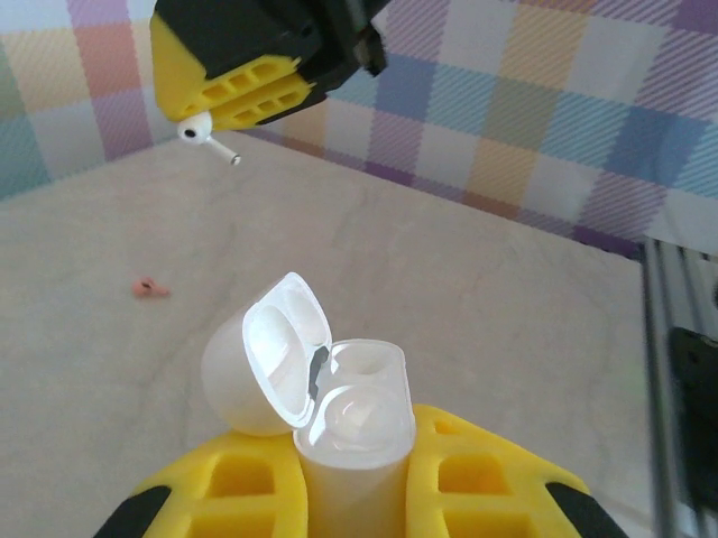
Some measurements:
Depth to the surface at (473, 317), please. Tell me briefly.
440 mm, roughly.

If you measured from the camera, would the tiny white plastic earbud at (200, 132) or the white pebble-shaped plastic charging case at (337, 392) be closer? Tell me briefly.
That's the white pebble-shaped plastic charging case.

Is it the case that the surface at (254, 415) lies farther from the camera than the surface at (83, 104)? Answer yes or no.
no

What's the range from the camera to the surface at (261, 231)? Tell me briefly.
Roughly 523 mm from the viewpoint.

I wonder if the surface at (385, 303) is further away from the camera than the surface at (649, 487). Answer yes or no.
yes

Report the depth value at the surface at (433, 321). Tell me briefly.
428 mm from the camera.

